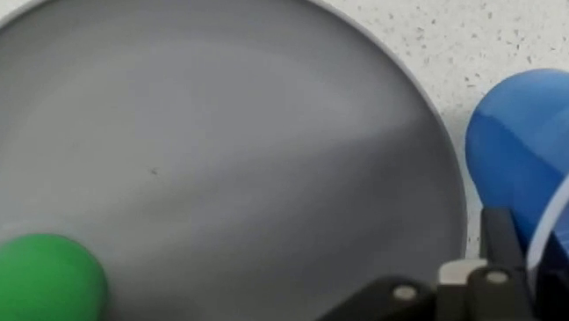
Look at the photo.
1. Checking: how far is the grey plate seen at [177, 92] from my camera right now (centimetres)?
From the viewpoint of this photo, the grey plate seen at [177, 92] is 31.3 cm away.
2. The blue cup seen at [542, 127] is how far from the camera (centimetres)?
In this image, the depth of the blue cup seen at [542, 127] is roughly 16.9 cm.
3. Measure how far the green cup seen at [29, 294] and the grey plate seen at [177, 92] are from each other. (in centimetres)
The direct distance between the green cup seen at [29, 294] and the grey plate seen at [177, 92] works out to 10.7 cm.
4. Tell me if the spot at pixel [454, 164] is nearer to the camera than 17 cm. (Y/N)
N.
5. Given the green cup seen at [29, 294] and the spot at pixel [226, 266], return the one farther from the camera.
In terms of distance to the camera, between the green cup seen at [29, 294] and the spot at pixel [226, 266] the larger belongs to the spot at pixel [226, 266].
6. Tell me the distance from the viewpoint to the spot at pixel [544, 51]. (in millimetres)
From where the picture was taken, the spot at pixel [544, 51] is about 308 mm away.
